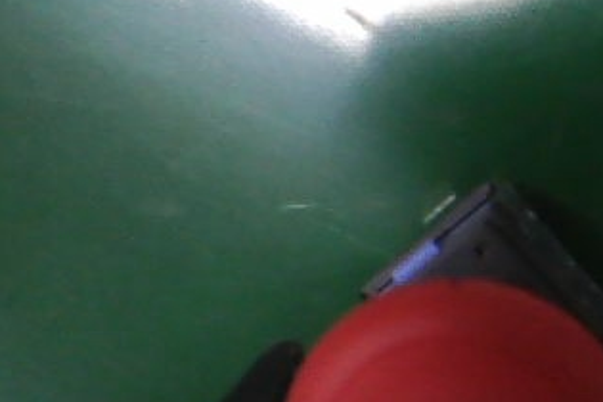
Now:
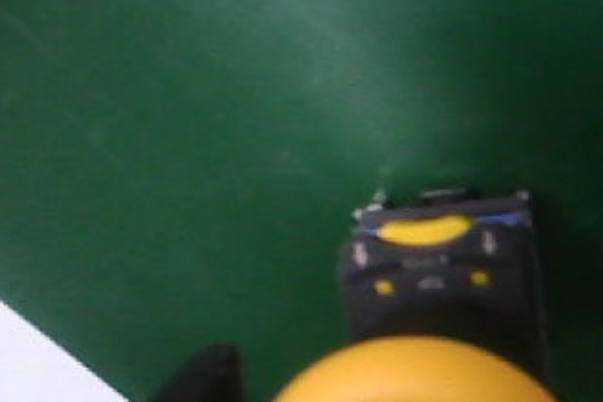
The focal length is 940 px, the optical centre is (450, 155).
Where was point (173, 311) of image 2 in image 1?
[22, 352]
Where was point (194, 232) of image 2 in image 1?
[19, 267]
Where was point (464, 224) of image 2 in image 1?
moved
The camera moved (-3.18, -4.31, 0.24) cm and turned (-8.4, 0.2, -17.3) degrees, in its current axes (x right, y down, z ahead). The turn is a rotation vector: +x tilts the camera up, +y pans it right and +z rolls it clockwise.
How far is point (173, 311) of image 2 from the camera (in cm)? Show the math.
Match in image 1: (22, 352)
Lens distortion: small
Without the rotation = (22, 352) rotated by (8.4, -0.2, 17.3) degrees = (4, 79)
Shift in y = 79 - 311 = -232 px
Pixels from centre = 79 - 155 = -76 px
Depth = (focal length * move down - pixels from centre * move ahead) / shift = (940 * (-4.31) - (-76) * 0.24) / (-232) = (-4051.4 - (-18.24)) / (-232) = -4033.16 / (-232) = 17.4 cm
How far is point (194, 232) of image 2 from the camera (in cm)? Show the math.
Match in image 1: (19, 267)
Lens distortion: small
Without the rotation = (19, 267) rotated by (8.4, -0.2, 17.3) degrees = (20, -3)
Shift in y = -3 - 232 = -235 px
Pixels from centre = -3 - 155 = -158 px
Depth = (focal length * move down - pixels from centre * move ahead) / shift = (940 * (-4.31) - (-158) * 0.24) / (-235) = (-4051.4 - (-37.92)) / (-235) = -4013.48 / (-235) = 17.1 cm
